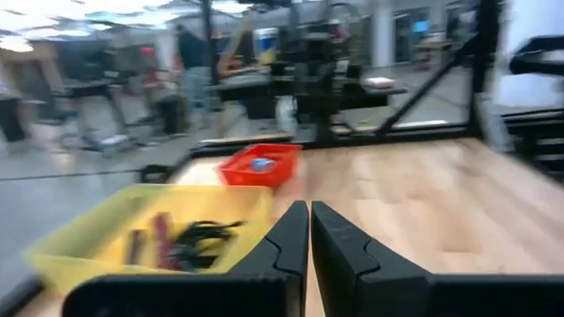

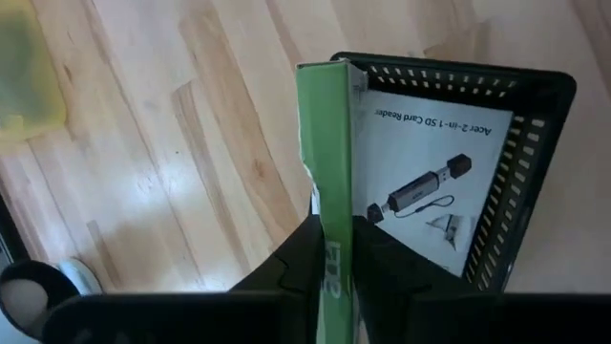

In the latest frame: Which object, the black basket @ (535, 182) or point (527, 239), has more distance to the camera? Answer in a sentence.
It's point (527, 239).
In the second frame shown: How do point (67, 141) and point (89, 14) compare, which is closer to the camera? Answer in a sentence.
Point (89, 14) is closer to the camera.
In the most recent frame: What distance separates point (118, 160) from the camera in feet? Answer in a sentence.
The camera is 1.1 feet from point (118, 160).
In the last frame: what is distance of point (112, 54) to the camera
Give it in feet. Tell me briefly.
Roughly 1.0 feet from the viewpoint.
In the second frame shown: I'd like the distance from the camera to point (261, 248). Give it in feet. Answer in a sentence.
Its depth is about 0.9 feet.
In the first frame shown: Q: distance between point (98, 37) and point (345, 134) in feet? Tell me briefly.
Looks like 12.3 feet.
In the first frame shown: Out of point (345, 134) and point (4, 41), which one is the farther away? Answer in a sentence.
Point (4, 41) is farther.
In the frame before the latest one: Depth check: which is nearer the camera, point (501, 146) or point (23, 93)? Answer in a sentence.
Point (501, 146) is nearer the lens.
